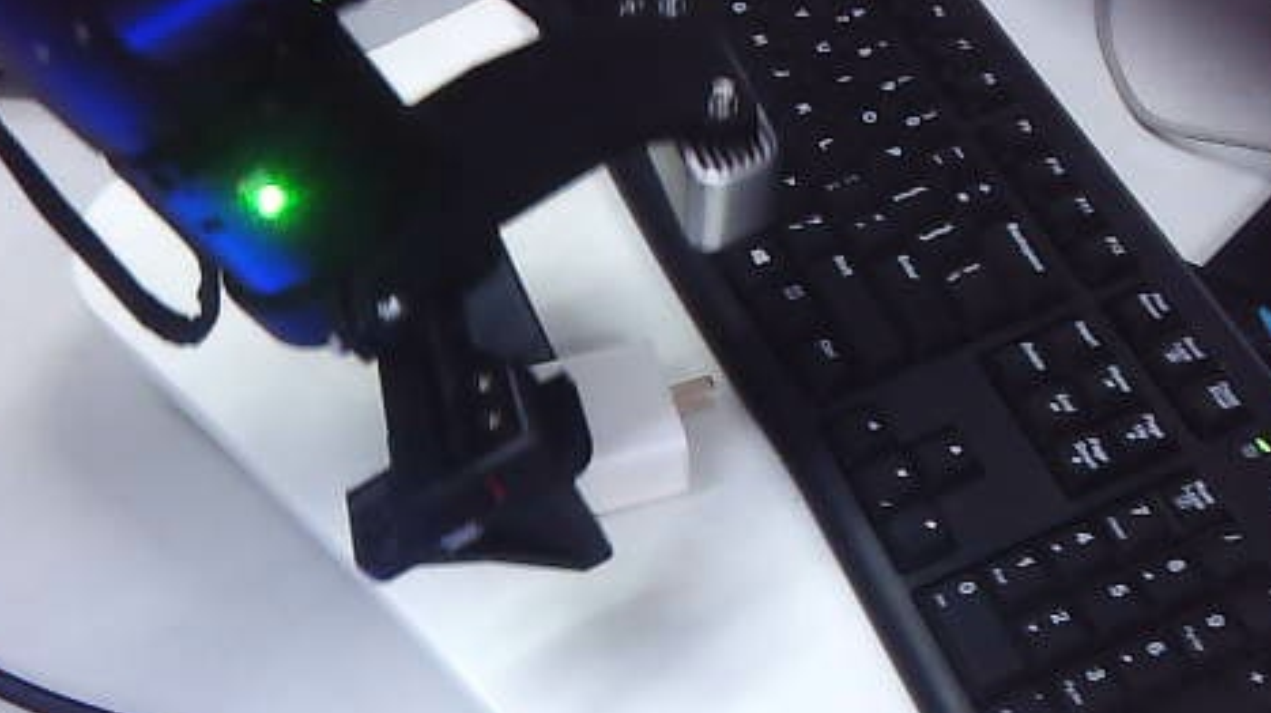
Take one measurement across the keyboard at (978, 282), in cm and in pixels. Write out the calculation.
Actual size ≈ 15.0 cm
Endpoints: (752, 411), (1129, 198)
Size in pixels = √((1129 − 752)² + (411 − 198)²) = 433 px
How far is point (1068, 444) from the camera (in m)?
0.380
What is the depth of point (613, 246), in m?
0.451
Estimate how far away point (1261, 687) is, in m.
0.347
